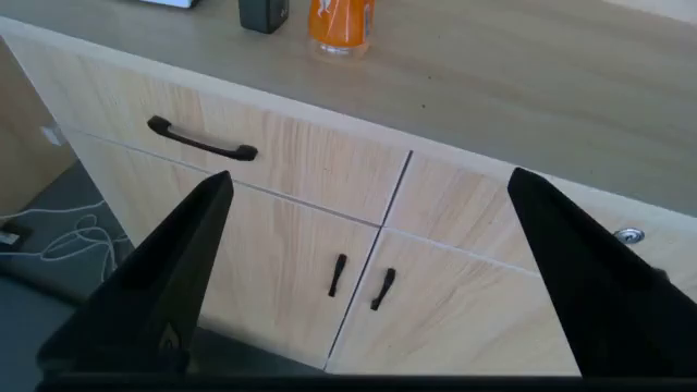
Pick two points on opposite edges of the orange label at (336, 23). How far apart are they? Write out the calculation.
Real size ~ 6.6 cm
Endpoints: (308, 23), (371, 23)
Size in the image = 371 - 308 = 63 px
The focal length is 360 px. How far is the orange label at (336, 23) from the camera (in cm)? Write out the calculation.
Distance from the camera = focal length * real size / size in the image = 360 * 6.6 / 63 = 37.7 cm
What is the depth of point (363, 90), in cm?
36.3
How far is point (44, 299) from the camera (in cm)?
112.9
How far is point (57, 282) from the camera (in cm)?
116.1
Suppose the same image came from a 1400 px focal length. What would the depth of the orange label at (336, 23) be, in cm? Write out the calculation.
Distance from the camera = focal length * real size / size in the image = 1400 * 6.6 / 63 = 146.7 cm
